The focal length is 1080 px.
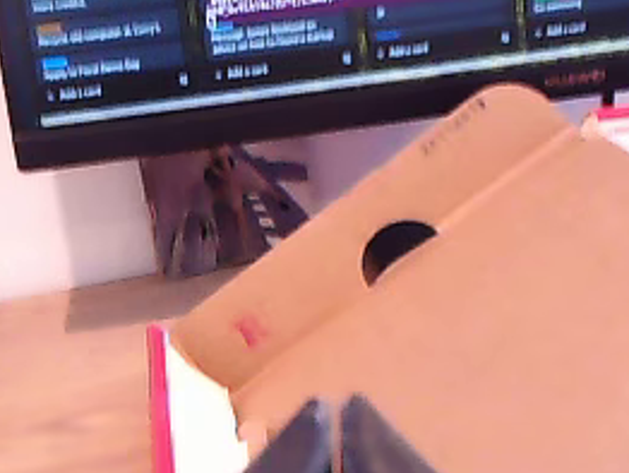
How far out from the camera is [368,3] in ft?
1.689

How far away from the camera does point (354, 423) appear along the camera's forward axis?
0.401 ft

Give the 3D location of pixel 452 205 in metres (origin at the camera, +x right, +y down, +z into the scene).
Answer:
(0.062, -0.014, 0.487)

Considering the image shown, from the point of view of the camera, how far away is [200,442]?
41.0cm

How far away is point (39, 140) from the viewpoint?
0.509m

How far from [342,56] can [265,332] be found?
0.139m

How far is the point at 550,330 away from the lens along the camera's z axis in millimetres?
367

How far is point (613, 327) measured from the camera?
34.7cm

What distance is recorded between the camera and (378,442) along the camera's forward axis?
11.8 cm

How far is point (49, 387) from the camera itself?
1.750ft

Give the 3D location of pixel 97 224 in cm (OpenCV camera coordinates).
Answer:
(-12.8, -0.7, 63.7)

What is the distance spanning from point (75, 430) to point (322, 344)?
0.124 meters

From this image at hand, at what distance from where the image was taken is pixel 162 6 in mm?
501

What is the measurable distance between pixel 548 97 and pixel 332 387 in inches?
7.99

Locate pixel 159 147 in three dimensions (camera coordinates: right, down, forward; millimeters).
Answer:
(-75, -43, 522)

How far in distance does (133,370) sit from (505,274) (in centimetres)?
21.3
